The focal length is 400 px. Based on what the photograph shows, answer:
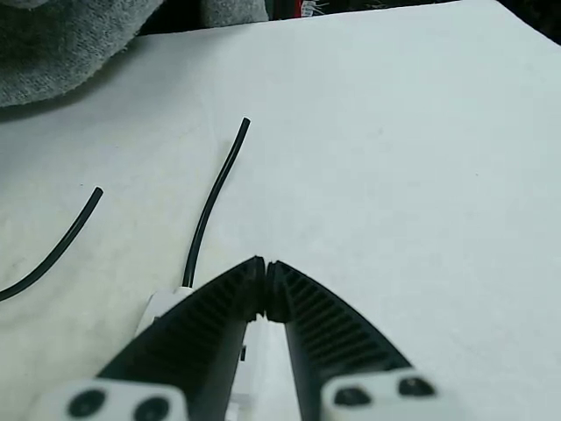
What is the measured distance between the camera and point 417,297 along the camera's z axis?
21.2 cm

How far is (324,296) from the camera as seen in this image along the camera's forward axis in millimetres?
111

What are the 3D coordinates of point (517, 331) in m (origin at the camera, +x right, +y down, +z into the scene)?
(0.122, 0.064, 0.202)

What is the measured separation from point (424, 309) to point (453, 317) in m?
0.015

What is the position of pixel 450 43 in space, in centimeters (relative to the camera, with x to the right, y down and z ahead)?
(15.6, -14.4, 35.6)

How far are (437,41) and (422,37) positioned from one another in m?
0.014

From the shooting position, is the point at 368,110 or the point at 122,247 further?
the point at 368,110

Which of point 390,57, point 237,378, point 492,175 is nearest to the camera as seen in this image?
point 237,378

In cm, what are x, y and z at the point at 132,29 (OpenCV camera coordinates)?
(-9.6, -11.8, 26.9)

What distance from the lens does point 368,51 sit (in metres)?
0.345

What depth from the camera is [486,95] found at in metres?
0.313

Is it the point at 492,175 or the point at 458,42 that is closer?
the point at 492,175

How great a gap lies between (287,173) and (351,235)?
6.0 cm

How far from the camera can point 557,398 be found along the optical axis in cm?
18.3

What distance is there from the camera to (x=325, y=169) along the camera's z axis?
0.263 metres

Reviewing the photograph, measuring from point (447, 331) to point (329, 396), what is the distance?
0.153 meters

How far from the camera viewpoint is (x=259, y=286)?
126mm

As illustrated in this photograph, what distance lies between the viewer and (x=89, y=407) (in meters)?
0.069

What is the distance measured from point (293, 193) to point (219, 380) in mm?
170

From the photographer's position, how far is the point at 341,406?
70mm

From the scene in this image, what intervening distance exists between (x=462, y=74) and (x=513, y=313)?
20.5cm

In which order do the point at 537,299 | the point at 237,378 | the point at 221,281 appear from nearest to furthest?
the point at 221,281, the point at 237,378, the point at 537,299

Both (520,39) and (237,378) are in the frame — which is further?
(520,39)
